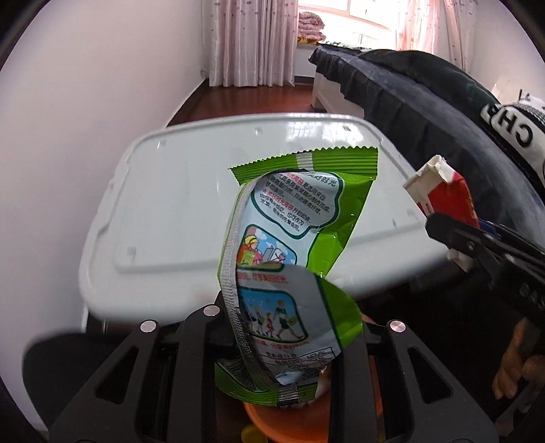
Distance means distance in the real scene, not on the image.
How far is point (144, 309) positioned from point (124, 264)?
0.078m

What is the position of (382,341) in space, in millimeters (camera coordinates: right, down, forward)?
(44, 49, 66)

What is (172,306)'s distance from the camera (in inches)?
8.08

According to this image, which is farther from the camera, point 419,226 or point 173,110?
point 173,110

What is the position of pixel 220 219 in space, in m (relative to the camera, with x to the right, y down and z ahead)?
(-0.077, -0.003, 0.292)

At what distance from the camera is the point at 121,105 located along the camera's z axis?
0.552 meters

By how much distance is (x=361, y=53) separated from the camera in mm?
664

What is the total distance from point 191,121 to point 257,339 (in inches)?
58.74

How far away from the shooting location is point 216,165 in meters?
0.368

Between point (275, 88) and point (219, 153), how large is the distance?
1738mm

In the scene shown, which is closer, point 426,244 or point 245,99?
point 426,244

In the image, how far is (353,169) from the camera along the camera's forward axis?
0.084 meters

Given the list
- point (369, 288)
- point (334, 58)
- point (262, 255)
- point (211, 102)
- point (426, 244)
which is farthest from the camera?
point (211, 102)

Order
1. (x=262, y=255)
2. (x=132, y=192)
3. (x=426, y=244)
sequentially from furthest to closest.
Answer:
(x=132, y=192) > (x=426, y=244) > (x=262, y=255)

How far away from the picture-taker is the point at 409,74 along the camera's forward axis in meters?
0.505

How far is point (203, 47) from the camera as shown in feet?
4.386

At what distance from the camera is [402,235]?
285 mm

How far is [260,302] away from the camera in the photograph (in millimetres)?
64

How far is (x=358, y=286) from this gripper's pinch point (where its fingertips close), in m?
0.160

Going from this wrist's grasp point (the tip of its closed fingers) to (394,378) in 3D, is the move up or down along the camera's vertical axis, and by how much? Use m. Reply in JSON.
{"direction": "down", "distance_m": 0.017}

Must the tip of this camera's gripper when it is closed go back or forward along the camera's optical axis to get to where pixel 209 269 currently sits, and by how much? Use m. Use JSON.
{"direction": "forward", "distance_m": 0.112}

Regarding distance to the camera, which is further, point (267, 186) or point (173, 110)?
point (173, 110)

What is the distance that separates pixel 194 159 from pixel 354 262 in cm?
33.7

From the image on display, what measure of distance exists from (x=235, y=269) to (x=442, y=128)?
51.4 cm

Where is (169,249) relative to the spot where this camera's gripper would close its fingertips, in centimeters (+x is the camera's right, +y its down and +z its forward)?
(-14.0, 0.3, 12.5)

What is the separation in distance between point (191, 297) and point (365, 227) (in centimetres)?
25.6

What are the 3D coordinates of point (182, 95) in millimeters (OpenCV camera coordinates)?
(-642, -885, 1178)
